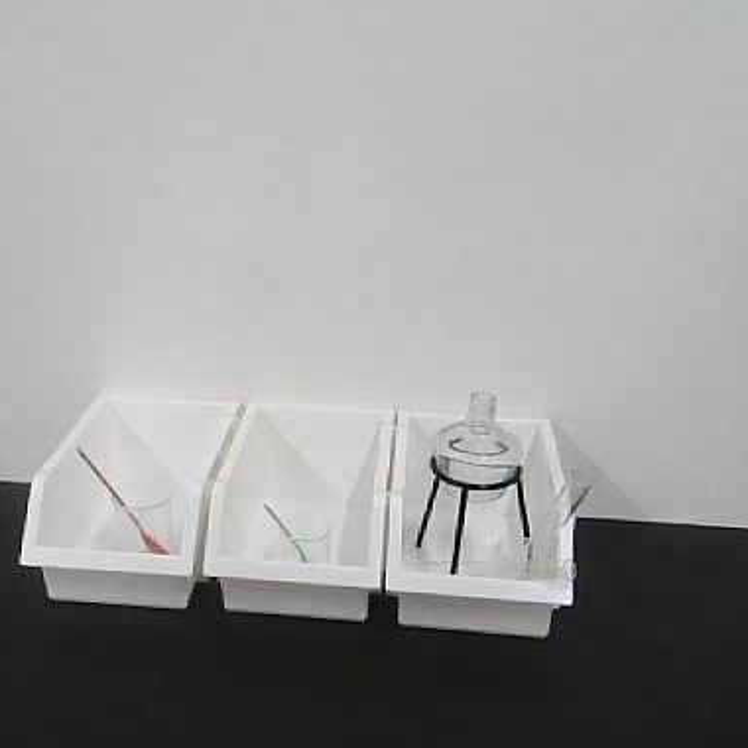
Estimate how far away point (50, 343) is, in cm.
101.3
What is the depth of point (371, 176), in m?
0.91
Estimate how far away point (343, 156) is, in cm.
90.3
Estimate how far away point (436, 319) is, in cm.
95.4
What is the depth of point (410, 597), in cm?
82.7
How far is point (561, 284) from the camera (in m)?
0.93
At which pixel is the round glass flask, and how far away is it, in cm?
(477, 463), 88.1 cm
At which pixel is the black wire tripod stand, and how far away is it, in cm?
(516, 473), 97.6 cm
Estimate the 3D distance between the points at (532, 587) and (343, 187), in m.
0.41
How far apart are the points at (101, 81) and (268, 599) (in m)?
0.50
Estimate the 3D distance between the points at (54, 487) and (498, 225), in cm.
48.0
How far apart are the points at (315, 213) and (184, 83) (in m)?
0.17
